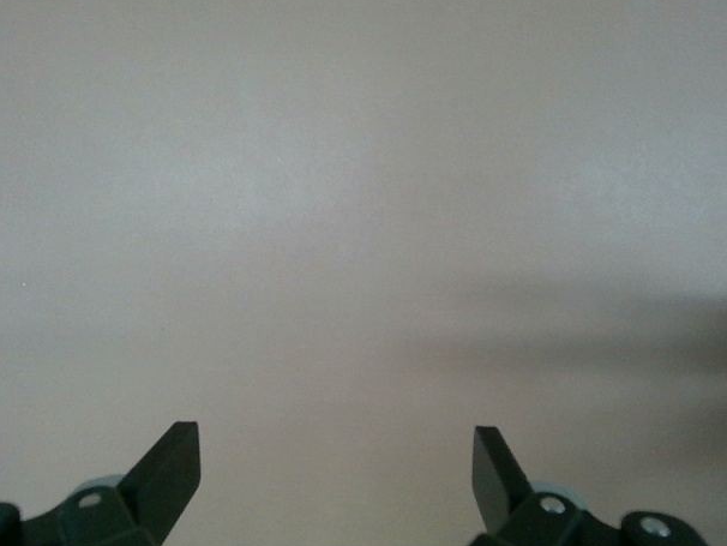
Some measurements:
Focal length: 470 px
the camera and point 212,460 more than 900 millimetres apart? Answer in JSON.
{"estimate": false}
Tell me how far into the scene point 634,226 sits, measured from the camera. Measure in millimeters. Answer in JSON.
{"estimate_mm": 570}
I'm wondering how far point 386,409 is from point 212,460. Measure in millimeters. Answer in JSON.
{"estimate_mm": 246}
